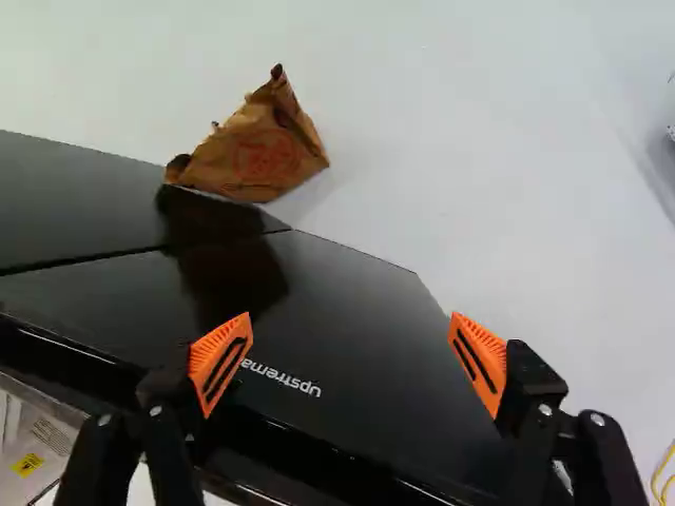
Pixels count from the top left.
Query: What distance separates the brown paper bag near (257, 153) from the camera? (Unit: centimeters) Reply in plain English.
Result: That's 69.9 centimetres.
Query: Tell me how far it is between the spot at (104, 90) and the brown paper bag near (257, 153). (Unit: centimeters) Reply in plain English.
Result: I get 82.2 centimetres.
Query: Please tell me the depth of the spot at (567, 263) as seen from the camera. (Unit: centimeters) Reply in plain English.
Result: Close to 87.0 centimetres.
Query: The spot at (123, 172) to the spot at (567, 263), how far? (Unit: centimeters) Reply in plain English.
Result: My estimate is 130.0 centimetres.
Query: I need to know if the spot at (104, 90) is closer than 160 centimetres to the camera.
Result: Yes
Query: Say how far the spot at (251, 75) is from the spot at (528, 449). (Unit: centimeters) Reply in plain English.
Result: 114.7 centimetres or so.
